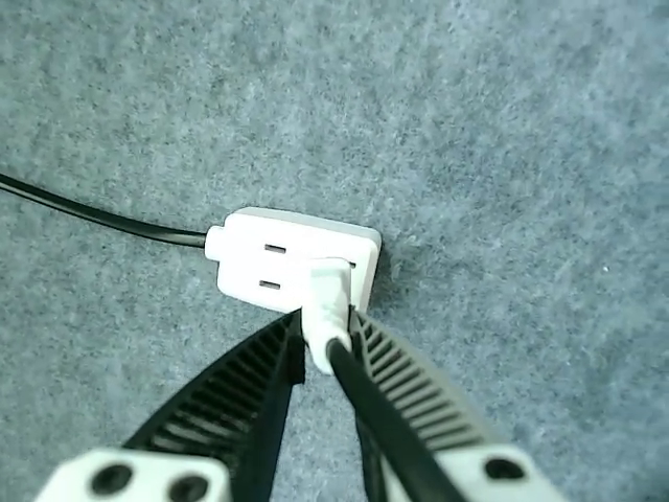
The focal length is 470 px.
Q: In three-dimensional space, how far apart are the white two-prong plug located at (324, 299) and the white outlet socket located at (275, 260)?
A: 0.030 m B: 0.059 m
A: A
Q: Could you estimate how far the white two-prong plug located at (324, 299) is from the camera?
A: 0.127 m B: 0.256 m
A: A
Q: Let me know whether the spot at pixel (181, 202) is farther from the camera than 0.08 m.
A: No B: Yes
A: B
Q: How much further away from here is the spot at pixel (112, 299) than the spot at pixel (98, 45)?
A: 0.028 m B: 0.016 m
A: A
